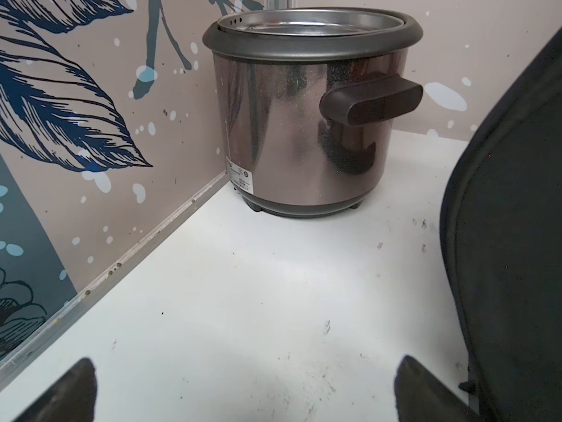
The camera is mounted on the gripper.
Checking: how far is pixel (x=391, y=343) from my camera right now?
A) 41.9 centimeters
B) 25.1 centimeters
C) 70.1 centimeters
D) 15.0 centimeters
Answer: B
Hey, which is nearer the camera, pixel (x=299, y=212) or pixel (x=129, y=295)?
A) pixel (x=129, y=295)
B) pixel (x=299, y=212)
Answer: A
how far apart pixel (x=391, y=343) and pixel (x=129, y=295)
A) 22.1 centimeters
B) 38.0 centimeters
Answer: A
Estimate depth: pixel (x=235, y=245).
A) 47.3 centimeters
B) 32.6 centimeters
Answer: B
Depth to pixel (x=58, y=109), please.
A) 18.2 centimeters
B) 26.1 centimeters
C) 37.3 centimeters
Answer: B
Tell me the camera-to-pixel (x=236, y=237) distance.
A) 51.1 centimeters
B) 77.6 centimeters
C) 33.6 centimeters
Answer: C
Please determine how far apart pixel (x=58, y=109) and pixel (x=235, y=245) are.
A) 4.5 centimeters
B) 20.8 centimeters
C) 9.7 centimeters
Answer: B
